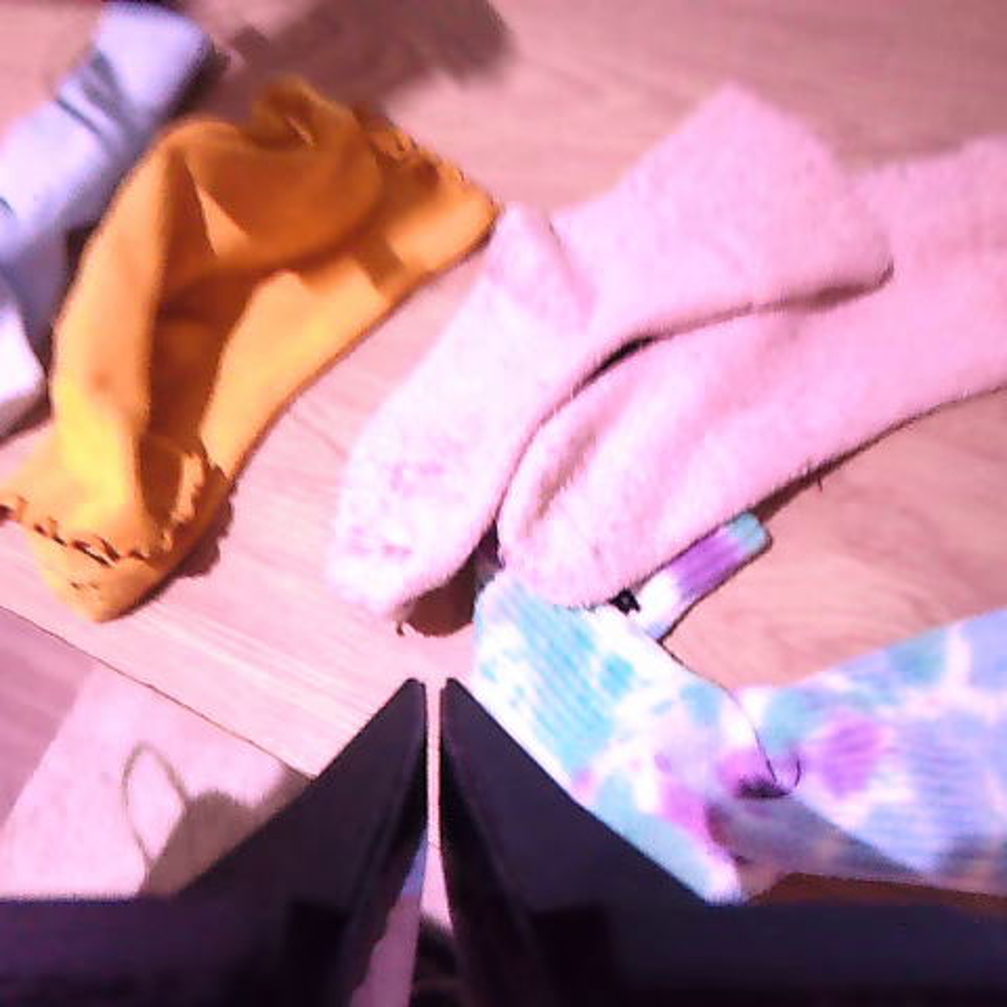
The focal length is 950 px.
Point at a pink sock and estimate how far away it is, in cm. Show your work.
Pixel: (735, 219)
Opposite edges: (343, 492), (827, 151)
Span in the image = √((827 − 343)² + (492 − 151)²) = 592 px
Actual span ≈ 19.5 cm
Distance = focal length × actual span ÷ span in the image = 950 × 19.5 ÷ 592 = 31.3 cm
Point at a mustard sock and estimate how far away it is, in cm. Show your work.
Pixel: (250, 250)
Opposite edges: (13, 519), (385, 120)
Span in the image = √((385 − 13)² + (519 − 120)²) = 546 px
Actual span ≈ 21.4 cm
Distance = focal length × actual span ÷ span in the image = 950 × 21.4 ÷ 546 = 37.2 cm
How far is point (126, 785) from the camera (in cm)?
116.5
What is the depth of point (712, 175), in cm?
32.8
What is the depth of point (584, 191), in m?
0.361
